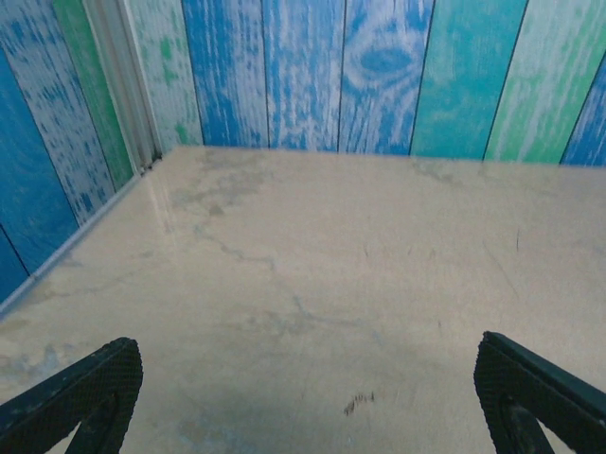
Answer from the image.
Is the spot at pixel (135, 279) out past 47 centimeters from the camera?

Nope.

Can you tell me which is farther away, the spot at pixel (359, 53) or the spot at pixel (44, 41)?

spot at pixel (359, 53)

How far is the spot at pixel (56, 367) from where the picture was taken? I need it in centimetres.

23.3

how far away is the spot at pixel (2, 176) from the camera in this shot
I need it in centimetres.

32.5

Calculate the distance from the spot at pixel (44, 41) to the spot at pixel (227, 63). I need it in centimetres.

19.0

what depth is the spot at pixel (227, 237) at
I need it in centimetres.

34.1

